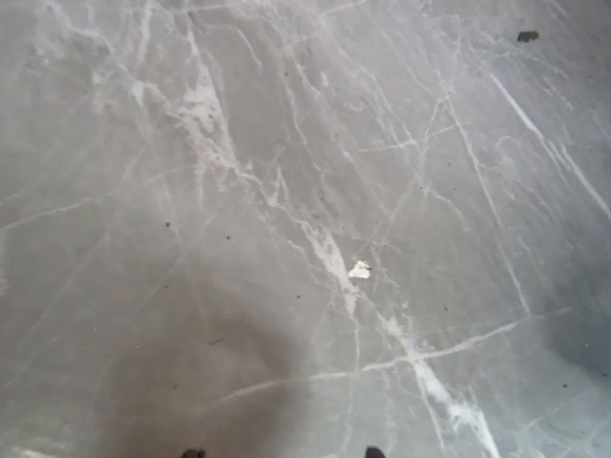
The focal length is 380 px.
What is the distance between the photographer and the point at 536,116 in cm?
16.2

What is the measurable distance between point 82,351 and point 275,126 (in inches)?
3.31

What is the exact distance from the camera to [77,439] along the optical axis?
3.80 inches

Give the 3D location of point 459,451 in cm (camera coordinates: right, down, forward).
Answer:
(5.3, 7.2, 13.3)

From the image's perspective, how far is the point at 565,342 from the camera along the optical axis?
0.153m

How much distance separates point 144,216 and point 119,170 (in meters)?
0.014

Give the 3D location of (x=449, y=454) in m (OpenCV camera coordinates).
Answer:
(0.049, 0.073, 0.131)

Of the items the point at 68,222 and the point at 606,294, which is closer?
the point at 68,222

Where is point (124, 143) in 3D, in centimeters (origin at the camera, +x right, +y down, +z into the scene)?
(-5.3, -2.3, 11.0)

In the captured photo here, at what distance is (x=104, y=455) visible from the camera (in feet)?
0.322

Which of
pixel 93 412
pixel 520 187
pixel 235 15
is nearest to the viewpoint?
pixel 93 412

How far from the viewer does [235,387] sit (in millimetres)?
111

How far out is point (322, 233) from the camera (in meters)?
0.127

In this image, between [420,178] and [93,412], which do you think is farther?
[420,178]

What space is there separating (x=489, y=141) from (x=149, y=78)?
0.123 m

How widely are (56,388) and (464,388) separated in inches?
5.07

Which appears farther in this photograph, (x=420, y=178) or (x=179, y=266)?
(x=420, y=178)

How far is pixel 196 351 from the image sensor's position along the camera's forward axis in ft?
0.359

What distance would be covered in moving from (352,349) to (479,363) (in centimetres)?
5.0

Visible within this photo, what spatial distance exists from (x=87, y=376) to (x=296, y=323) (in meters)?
0.061

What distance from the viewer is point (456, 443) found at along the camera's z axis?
5.23 inches

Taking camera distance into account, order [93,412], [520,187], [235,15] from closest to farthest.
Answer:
1. [93,412]
2. [235,15]
3. [520,187]

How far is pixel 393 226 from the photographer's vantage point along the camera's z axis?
0.135 m
